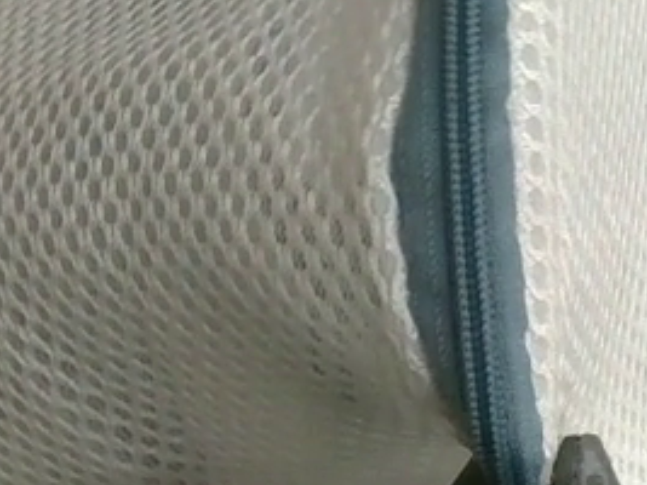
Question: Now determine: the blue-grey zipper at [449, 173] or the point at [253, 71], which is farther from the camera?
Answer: The point at [253, 71].

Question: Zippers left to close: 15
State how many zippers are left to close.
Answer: 15 zippers

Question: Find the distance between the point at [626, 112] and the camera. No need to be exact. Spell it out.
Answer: Six inches.

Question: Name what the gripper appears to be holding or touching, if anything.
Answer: Apparently the zipper strip, near its lower end.

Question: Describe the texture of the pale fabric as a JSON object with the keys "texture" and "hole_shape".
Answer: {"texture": "open mesh", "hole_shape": "oval"}

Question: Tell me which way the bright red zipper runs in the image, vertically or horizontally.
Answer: Roughly vertically, but it's blue-grey, not red.

